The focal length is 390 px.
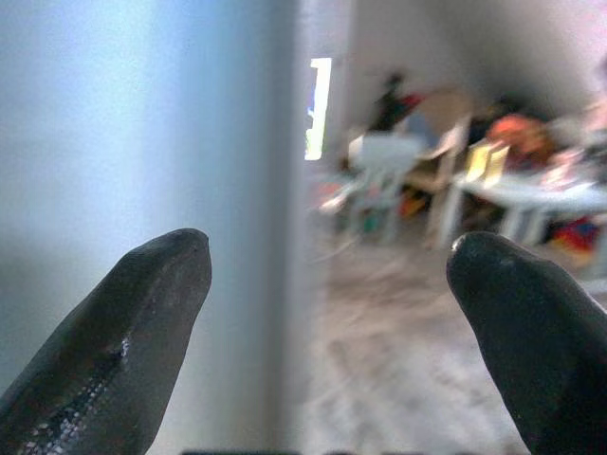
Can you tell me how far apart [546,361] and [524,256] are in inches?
0.86

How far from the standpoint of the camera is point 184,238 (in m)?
0.090

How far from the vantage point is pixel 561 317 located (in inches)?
2.54

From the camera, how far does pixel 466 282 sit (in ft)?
0.310

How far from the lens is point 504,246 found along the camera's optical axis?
0.282ft

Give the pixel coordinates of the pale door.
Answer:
[141, 122]

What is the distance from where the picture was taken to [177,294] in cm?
7.9

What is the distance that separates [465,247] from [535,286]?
0.088 feet

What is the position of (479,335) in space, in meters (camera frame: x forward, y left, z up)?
(0.089, -0.040, -0.025)

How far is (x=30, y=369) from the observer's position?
2.27 inches

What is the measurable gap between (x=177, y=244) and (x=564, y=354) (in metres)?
0.075

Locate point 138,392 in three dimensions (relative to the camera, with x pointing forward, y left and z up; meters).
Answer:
(0.065, 0.028, -0.028)

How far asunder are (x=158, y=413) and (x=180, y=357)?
0.014 m

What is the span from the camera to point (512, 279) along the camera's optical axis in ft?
0.252

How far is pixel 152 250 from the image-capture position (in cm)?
7.7
